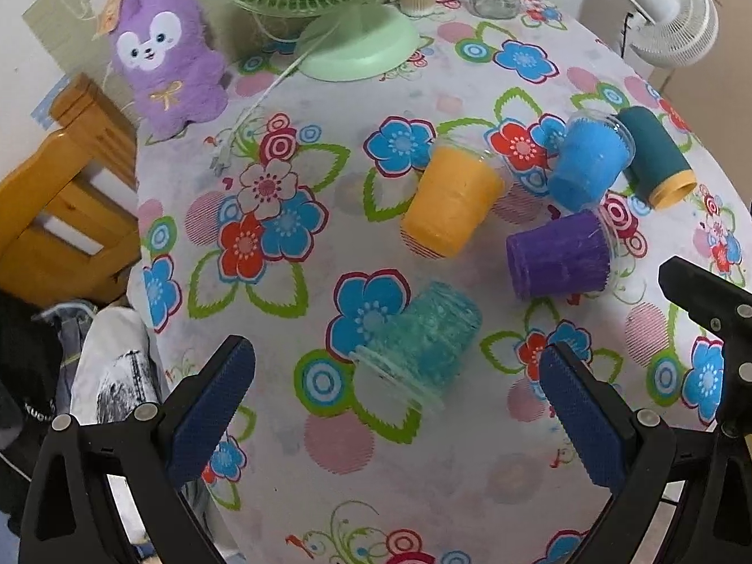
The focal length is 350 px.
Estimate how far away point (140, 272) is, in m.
0.51
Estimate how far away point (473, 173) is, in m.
0.26
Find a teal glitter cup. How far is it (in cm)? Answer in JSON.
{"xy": [424, 348], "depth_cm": 21.5}
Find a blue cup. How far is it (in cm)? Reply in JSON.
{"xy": [588, 161], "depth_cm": 26.9}
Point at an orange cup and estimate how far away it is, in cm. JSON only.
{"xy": [453, 198], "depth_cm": 26.2}
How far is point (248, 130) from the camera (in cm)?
38.8
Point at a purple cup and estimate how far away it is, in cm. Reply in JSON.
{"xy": [560, 253], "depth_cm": 23.6}
